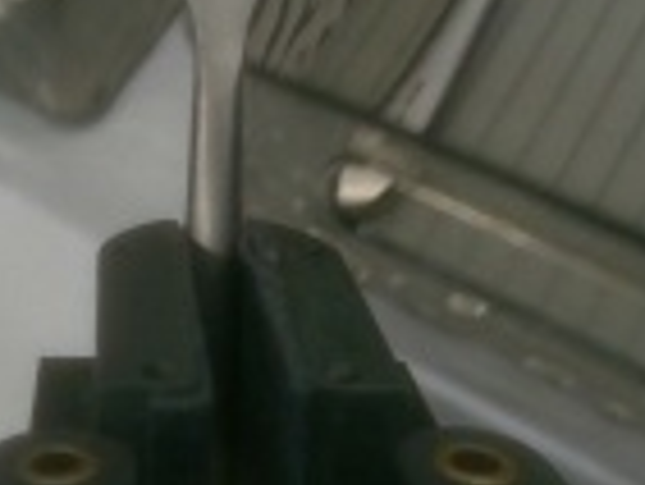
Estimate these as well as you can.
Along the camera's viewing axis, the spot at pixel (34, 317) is 24.2cm out.
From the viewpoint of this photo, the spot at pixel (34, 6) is 21.5cm away.
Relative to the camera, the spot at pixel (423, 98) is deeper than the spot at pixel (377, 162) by 8.2cm.
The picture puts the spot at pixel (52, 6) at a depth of 21.8cm.
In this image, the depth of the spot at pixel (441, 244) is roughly 20.5cm.
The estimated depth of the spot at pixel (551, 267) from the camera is 19.3cm.
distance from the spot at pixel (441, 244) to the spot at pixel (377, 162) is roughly 2.7cm
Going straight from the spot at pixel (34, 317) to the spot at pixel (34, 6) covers 7.8cm.
